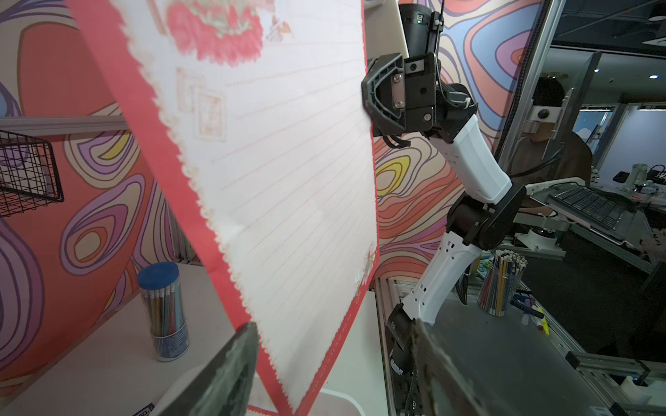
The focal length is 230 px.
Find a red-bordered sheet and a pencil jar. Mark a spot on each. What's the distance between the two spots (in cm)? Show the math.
Red-bordered sheet: pixel (234, 78), depth ≈ 7.7 cm
Pencil jar: pixel (158, 280), depth ≈ 45.3 cm
Difference across the image ≈ 35.9 cm
Depth difference = 45.3 - 7.7 = 37.6 cm
Distance = √(difference across the image² + depth difference²) = √(35.9² + 37.6²) = 52.0 cm
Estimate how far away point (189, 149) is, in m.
0.066
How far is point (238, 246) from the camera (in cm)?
8.5
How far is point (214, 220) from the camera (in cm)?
7.6
